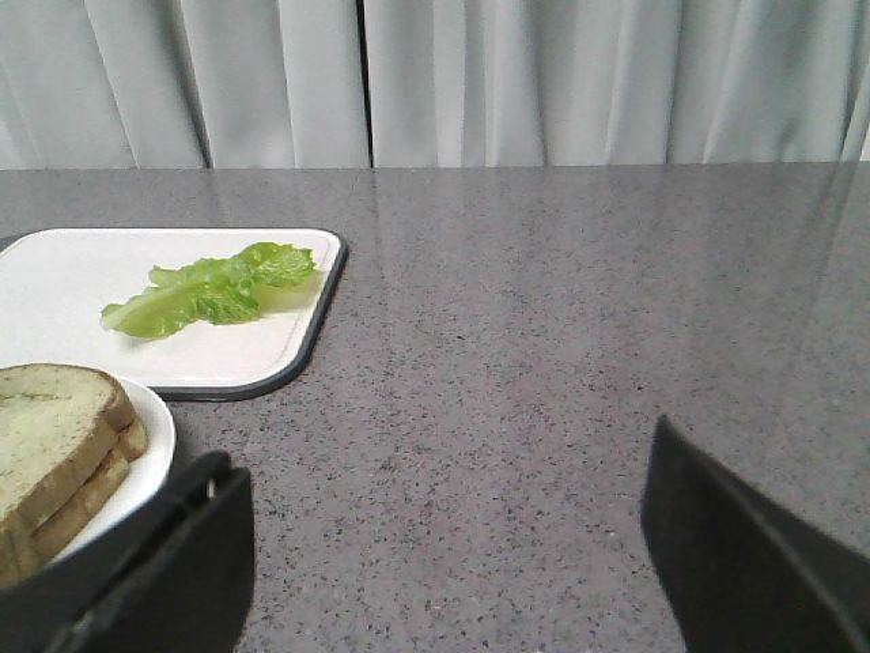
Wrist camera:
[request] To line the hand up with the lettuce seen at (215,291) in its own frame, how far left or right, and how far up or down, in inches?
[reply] Move 6.6 inches left and 3.6 inches down.
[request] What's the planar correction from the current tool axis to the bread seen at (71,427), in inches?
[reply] Move the gripper 7.4 inches left and 4.2 inches down.
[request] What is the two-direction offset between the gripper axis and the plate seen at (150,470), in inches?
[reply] Shift 6.1 inches left and 5.3 inches down.
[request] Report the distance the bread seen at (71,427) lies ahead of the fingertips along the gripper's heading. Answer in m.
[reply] About 0.203 metres.
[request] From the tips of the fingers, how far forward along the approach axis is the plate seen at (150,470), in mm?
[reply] Approximately 210 millimetres.
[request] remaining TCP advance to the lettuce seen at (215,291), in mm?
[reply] Still 378 millimetres.
